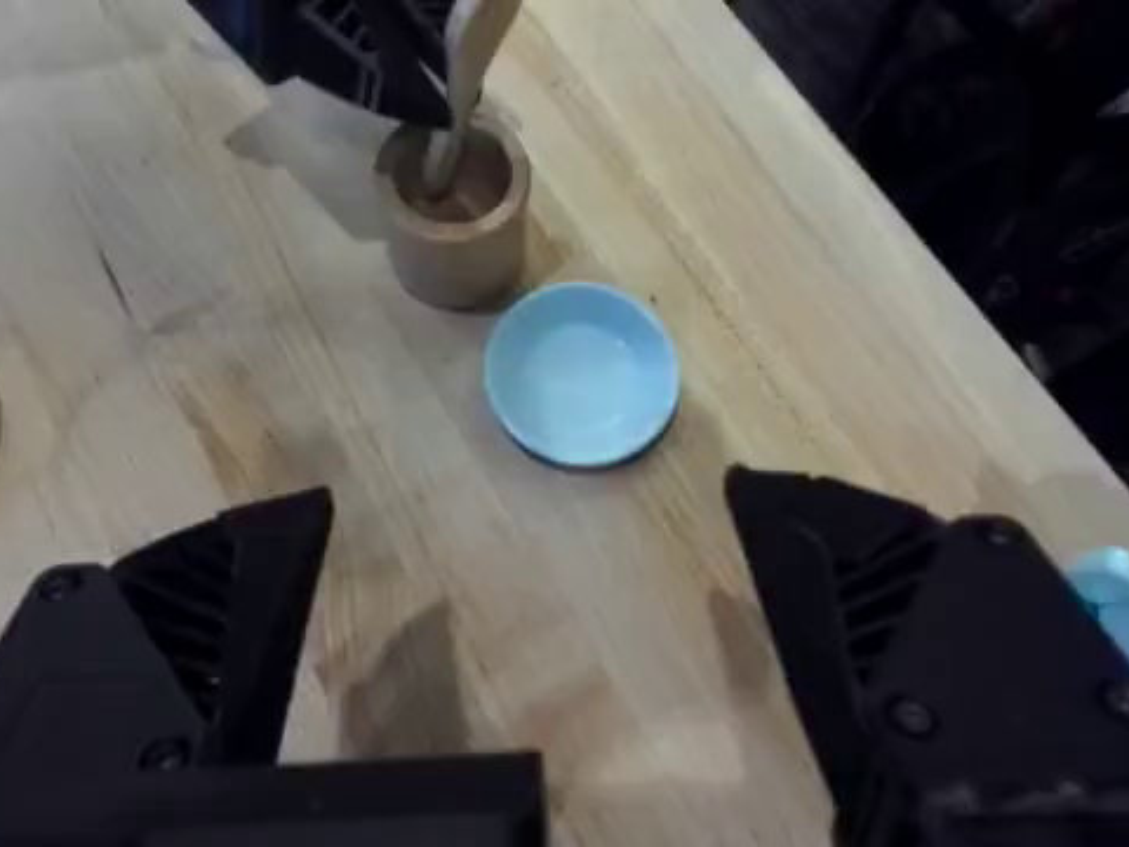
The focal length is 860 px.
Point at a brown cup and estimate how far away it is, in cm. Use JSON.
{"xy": [457, 231], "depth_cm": 31.4}
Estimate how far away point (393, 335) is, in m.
0.360
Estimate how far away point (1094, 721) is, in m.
0.106
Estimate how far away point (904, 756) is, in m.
0.105
